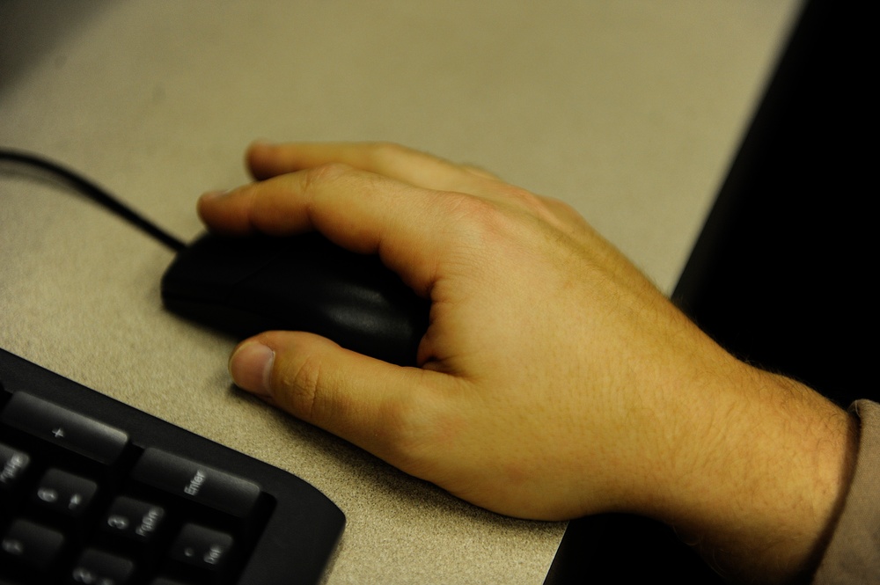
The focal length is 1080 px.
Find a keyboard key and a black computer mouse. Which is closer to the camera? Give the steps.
Keyboard key: at (196, 482), depth: about 30.5 cm
Black computer mouse: at (297, 291), depth: about 35.7 cm
Depths: 30.5 < 35.7
Closer: keyboard key
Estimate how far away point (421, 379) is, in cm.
33.6
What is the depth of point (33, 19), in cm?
43.9
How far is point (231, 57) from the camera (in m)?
0.460
